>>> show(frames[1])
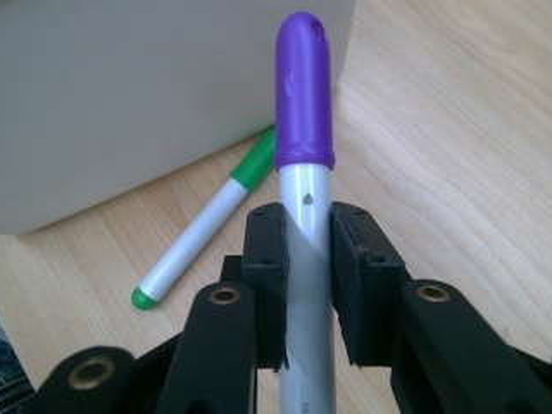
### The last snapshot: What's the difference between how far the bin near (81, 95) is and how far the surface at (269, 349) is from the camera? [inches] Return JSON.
{"estimate_in": 2.4}

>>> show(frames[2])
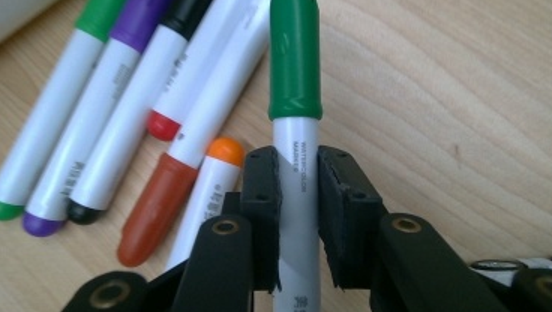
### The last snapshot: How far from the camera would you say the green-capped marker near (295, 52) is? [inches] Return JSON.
{"estimate_in": 3.6}

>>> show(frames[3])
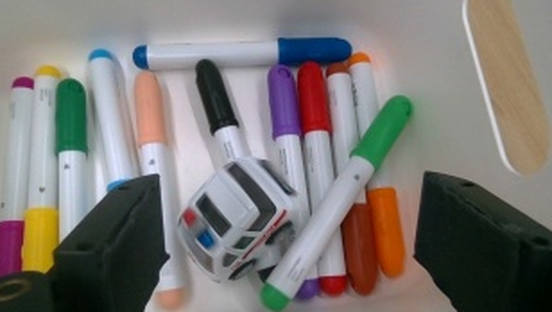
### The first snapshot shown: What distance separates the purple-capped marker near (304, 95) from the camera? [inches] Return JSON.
{"estimate_in": 3.7}

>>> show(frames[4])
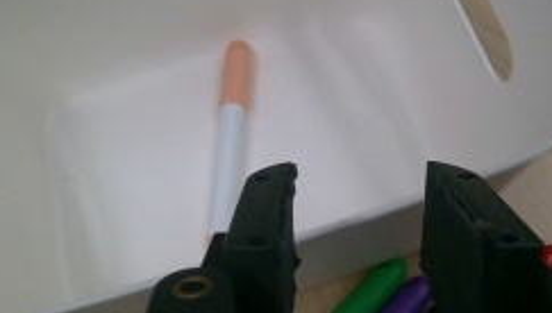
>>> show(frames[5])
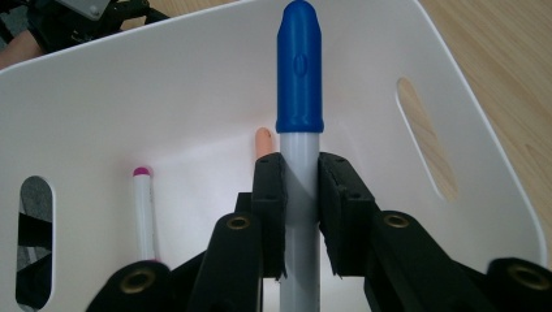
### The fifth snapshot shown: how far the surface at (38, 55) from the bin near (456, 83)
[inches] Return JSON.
{"estimate_in": 12.5}

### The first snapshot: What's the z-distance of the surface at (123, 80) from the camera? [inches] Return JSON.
{"estimate_in": 5.4}

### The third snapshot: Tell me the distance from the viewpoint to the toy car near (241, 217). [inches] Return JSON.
{"estimate_in": 7.0}

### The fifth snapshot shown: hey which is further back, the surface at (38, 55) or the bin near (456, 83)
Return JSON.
{"estimate": "surface at (38, 55)"}

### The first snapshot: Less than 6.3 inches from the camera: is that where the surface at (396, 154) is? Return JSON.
{"estimate": false}

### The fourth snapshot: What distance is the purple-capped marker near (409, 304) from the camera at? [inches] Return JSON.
{"estimate_in": 9.6}

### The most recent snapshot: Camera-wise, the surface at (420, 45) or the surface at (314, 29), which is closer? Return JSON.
{"estimate": "surface at (314, 29)"}

